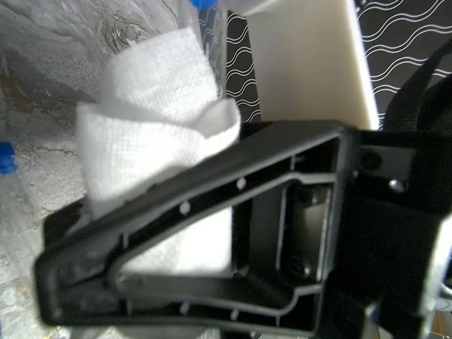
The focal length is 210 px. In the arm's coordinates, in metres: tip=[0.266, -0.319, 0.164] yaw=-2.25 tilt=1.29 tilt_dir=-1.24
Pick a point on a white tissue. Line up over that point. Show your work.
White tissue: pixel (153, 128)
Spot straight below the gripper: (34, 292)
Gap right in the image ~ -0.061 m (as if seen from straight overhead; perspective puts the point's pixel right of the landing spot)
Gap up in the image ~ 0.038 m
Image right, in the arm's axes = (cos(yaw), sin(yaw)) = (cos(-2.25), sin(-2.25)) = (-0.628, -0.778)
Image up, in the arm's axes = (-sin(yaw), cos(yaw)) = (0.778, -0.628)
Move = gap right * image right + gap up * image up = -0.061 * (-0.628, -0.778) + 0.038 * (0.778, -0.628) = (0.068, 0.024) m
Goal = tip + move = (0.266, -0.319) + (0.068, 0.024) = (0.334, -0.295) m
Distance to move = sqrt(0.068**2 + 0.024**2) = 0.072 m
Lined up to begin with (within 0.02 m)? 0.072 >= 0.02, so no
